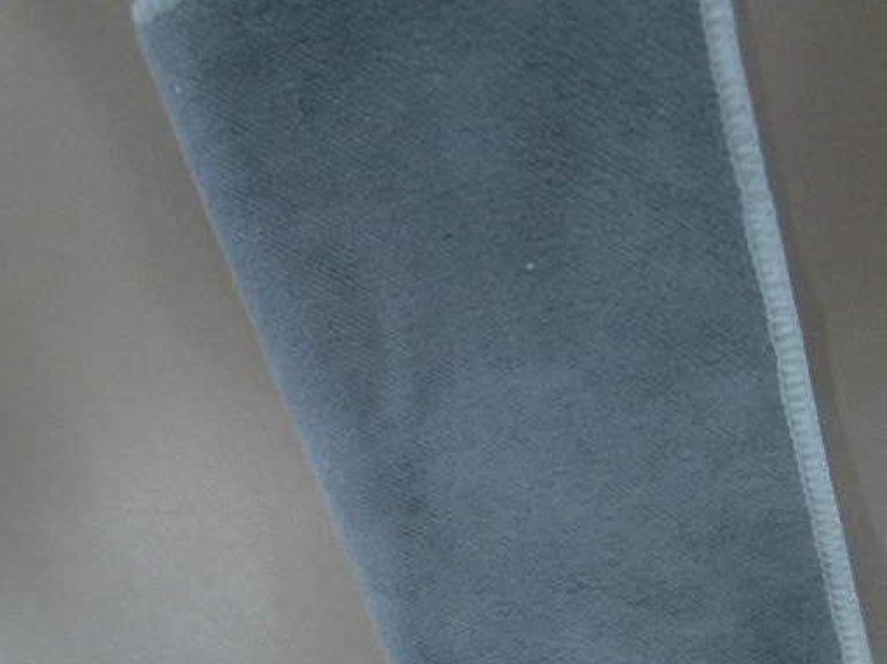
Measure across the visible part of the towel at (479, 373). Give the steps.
True size ≈ 14.2 cm
Endpoints: (292, 414), (793, 307)
Size in pixels = √((793 - 292)² + (414 - 307)²) = 512 px
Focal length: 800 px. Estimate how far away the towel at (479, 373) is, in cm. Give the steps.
Depth = focal length · true size / size in pixels = 800 · 14.2 / 512 = 22.2 cm
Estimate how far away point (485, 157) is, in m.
0.20
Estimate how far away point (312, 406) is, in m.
0.26
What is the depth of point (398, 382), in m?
0.24
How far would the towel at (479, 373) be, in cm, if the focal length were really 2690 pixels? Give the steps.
Depth = focal length · true size / size in pixels = 2690 · 14.2 / 512 = 74.6 cm
